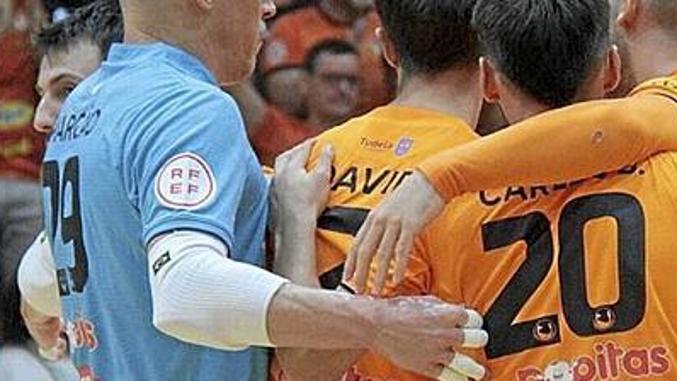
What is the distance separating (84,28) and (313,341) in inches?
102

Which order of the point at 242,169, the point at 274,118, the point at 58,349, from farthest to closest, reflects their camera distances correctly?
the point at 274,118, the point at 58,349, the point at 242,169

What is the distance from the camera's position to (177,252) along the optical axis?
7178 mm

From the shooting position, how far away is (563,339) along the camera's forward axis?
25.3 ft

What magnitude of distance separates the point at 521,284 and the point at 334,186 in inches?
25.9

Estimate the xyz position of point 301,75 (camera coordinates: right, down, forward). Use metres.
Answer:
(-0.17, -0.53, 18.94)

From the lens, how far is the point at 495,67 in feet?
26.9

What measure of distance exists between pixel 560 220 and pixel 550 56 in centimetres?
37

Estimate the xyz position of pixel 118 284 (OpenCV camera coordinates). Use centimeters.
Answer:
(-41, 18, 769)

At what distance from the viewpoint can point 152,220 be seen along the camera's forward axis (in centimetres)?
734

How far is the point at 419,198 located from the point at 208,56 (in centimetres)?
63

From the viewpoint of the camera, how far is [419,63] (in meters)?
8.63

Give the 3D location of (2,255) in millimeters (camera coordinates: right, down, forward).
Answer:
(-1515, 296, 18704)

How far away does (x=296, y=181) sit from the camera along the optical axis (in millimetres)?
8162

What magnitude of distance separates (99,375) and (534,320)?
2.72ft

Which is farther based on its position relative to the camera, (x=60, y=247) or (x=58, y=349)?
(x=58, y=349)

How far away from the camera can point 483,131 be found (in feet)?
37.8

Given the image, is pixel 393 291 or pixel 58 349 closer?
pixel 393 291

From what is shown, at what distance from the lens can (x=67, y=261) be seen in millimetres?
7935

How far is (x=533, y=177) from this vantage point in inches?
305

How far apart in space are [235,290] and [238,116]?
0.81m

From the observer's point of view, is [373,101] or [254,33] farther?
[373,101]

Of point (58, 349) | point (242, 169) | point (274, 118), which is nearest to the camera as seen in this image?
point (242, 169)
